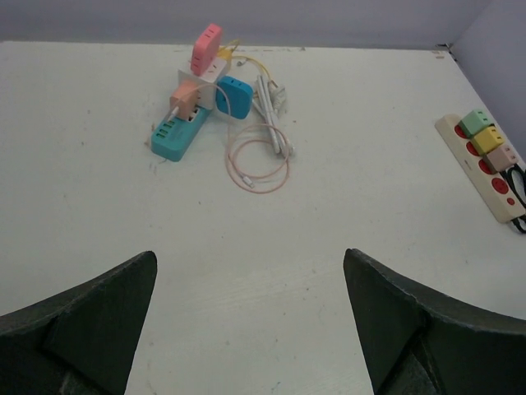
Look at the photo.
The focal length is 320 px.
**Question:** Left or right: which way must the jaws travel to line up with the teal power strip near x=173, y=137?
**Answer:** left

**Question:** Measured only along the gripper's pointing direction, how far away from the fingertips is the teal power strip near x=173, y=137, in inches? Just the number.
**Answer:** 13

